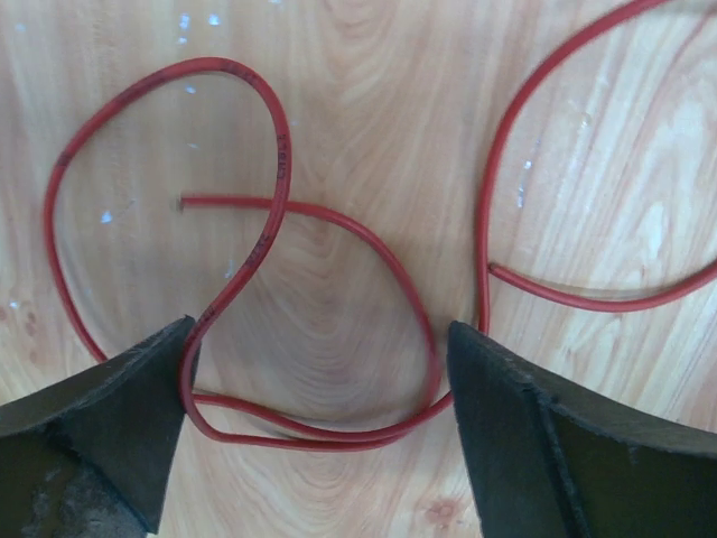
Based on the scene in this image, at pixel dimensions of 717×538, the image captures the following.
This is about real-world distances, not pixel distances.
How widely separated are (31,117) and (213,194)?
54 mm

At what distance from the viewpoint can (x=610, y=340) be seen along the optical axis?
15.3 centimetres

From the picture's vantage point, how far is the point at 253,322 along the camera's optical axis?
15.5 cm

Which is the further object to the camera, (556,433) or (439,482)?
(439,482)

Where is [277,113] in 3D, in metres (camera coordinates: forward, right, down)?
(0.126, -0.022, -0.041)

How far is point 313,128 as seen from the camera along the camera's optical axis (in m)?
0.128

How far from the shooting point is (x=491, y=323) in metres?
0.152

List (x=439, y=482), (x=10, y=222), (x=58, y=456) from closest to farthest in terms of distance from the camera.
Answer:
(x=58, y=456) < (x=10, y=222) < (x=439, y=482)

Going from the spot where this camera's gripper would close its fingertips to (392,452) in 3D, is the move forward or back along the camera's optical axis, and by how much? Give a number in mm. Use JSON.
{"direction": "forward", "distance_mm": 29}

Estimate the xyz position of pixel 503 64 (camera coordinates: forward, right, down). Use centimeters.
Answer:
(12.0, 3.5, -5.0)

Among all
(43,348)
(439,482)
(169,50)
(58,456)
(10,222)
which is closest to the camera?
(58,456)

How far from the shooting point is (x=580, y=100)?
12.4 cm

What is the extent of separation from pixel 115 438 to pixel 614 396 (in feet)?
0.491

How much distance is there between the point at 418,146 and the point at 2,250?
0.437 feet

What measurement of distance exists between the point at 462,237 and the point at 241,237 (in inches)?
2.53

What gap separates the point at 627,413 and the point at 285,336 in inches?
3.94

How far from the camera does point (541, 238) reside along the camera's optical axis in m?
0.140

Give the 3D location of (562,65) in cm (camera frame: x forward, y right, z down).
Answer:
(12.0, 4.9, -4.9)

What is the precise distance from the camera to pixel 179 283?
150 mm

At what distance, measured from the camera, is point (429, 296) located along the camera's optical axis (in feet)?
0.488

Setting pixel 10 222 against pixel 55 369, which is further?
pixel 55 369

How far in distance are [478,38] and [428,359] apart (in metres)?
0.094

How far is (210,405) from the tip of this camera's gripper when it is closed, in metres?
0.057

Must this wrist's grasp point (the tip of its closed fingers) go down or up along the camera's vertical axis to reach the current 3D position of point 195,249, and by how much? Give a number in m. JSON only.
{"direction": "up", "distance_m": 0.025}

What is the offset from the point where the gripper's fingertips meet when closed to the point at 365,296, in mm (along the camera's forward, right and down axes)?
(1, 14, -10)

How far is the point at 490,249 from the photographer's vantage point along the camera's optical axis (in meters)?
0.142
